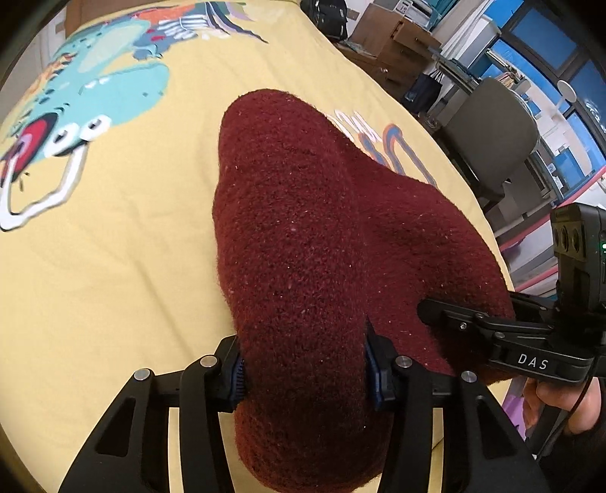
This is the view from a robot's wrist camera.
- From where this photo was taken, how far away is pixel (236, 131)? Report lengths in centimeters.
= 10.6
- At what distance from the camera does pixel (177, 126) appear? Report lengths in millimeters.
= 273
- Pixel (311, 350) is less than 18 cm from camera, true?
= yep
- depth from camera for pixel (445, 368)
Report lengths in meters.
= 0.124
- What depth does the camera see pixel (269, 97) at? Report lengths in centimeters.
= 11.2
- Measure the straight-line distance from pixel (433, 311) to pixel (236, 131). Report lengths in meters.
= 0.161
